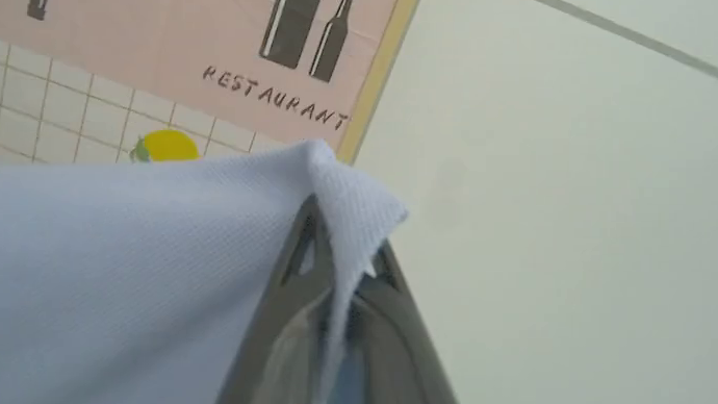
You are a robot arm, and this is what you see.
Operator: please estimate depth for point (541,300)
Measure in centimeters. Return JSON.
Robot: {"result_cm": 90}
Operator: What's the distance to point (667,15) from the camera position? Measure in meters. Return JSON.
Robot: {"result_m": 0.71}
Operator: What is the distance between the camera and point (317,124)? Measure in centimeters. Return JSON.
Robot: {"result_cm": 60}
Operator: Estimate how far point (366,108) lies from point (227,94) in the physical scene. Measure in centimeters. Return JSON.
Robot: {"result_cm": 17}
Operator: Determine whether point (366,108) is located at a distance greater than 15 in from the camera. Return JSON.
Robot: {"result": true}
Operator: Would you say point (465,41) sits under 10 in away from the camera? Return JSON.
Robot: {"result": false}
